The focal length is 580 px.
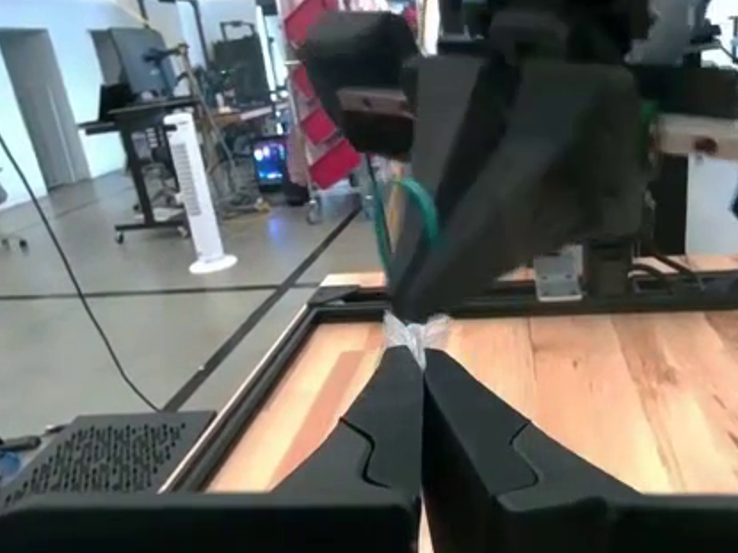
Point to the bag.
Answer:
(417, 331)

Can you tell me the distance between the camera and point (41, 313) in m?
3.175

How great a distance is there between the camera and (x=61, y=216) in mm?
5439

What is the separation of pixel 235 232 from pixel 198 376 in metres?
2.207

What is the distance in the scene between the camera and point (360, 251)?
11.057 ft

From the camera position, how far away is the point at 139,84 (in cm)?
372.7

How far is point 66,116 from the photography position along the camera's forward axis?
507.2 centimetres

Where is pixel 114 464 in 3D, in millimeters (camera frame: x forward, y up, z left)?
(779, -257, 347)

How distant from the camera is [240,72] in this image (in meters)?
4.565

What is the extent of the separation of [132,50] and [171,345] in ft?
7.331

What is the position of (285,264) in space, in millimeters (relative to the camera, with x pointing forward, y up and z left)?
(3402, 73, 493)

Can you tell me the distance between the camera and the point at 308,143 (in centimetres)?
379.4

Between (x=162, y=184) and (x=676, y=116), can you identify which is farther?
(x=162, y=184)

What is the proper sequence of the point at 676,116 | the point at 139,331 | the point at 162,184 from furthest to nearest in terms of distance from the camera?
the point at 162,184 → the point at 139,331 → the point at 676,116

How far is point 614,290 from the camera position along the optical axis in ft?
2.238

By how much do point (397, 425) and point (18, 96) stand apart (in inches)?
230.81

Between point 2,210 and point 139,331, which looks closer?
point 139,331

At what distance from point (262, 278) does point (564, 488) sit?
3.215 metres
